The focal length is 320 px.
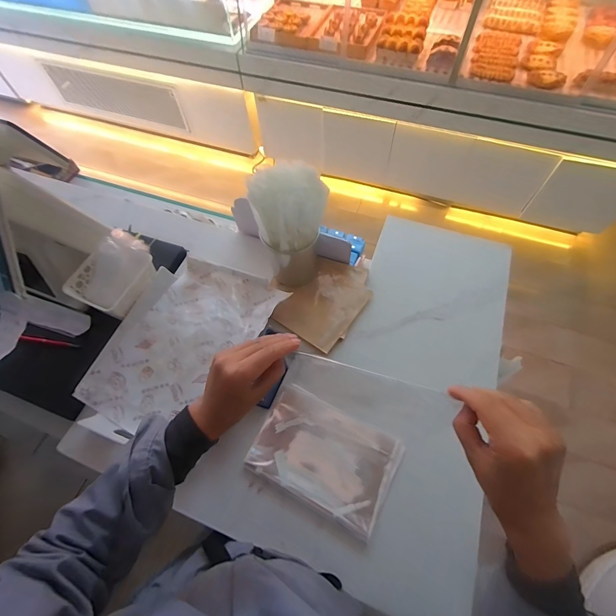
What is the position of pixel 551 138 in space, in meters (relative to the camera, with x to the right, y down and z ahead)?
(1.149, -0.798, 1.525)

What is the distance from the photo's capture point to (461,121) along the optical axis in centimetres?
162.1

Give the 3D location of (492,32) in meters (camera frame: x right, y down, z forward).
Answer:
(0.894, -1.338, 1.570)

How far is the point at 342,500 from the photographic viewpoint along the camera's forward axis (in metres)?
0.53

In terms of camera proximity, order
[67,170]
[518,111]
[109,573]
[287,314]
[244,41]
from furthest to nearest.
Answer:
[244,41] > [518,111] > [67,170] > [287,314] > [109,573]

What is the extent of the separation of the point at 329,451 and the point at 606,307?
71.12 inches

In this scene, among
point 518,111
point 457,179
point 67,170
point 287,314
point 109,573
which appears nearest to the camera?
point 109,573

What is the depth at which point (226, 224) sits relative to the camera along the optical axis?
1.02 m

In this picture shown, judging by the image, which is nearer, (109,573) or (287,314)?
(109,573)

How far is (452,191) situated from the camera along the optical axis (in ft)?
6.33

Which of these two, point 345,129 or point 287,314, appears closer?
point 287,314

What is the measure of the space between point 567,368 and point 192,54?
2503 mm

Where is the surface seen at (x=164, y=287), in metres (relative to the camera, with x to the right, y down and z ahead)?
(-0.319, -0.046, 0.717)

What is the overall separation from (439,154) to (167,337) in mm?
1779

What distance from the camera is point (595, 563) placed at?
117.9 centimetres

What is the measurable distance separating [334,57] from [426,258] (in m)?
1.29

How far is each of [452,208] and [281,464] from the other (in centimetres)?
193.2

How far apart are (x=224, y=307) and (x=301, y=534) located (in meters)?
0.43

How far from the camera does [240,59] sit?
166.9cm

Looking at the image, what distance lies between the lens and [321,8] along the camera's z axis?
167.5cm

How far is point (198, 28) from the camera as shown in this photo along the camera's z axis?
1.70 m

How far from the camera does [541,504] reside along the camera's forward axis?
26.4 centimetres

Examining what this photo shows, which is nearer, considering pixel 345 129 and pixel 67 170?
pixel 67 170
